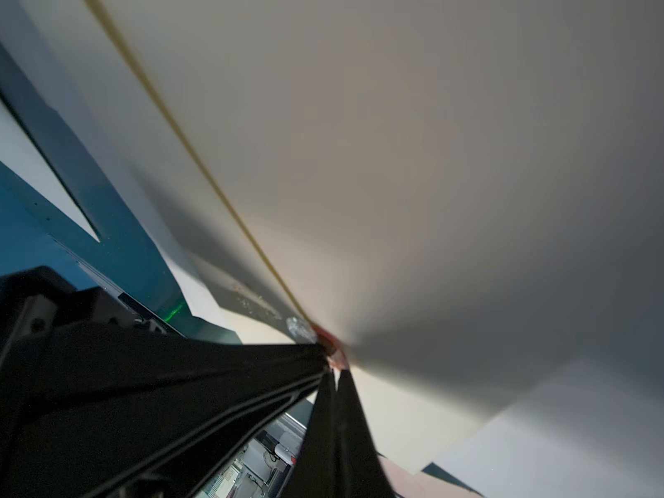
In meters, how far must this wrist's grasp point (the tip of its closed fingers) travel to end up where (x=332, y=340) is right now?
0.016

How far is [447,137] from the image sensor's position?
3.6 centimetres

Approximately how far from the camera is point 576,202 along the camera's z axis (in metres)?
0.033

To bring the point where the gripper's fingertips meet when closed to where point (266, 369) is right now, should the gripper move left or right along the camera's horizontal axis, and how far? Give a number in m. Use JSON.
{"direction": "left", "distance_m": 0.018}

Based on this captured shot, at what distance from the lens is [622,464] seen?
6.3cm

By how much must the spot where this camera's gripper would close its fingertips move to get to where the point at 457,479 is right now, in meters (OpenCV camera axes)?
(0.055, 0.049, 0.031)

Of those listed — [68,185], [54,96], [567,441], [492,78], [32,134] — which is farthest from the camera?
[68,185]

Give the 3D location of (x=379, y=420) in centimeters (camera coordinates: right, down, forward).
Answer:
(2.1, 7.2, 13.2)

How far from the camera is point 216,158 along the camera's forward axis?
5.9 centimetres

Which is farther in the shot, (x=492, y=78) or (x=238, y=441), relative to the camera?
(x=238, y=441)

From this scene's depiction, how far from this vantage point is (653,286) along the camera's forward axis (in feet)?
0.115

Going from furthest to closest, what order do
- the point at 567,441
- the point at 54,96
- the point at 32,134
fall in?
the point at 32,134, the point at 54,96, the point at 567,441

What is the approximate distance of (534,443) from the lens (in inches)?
2.99

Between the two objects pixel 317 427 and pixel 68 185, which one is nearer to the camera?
pixel 317 427

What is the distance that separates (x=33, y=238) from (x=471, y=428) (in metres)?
0.696

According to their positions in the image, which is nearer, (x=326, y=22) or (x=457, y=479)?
(x=326, y=22)

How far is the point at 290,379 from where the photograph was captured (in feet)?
0.267

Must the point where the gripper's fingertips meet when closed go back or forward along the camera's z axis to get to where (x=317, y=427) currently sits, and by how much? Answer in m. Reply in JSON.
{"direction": "back", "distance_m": 0.026}

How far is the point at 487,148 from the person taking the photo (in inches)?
1.35

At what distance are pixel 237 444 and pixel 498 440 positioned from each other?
0.076m

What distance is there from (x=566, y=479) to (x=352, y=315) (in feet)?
0.233

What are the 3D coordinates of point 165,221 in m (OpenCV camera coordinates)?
(-0.067, -0.011, 0.111)

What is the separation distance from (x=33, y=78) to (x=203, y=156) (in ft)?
0.275

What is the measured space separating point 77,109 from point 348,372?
11.8cm

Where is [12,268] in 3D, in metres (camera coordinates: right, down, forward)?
(-0.547, 0.031, 0.479)

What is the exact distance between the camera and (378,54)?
33 mm

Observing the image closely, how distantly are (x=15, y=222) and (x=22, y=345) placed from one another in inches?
23.80
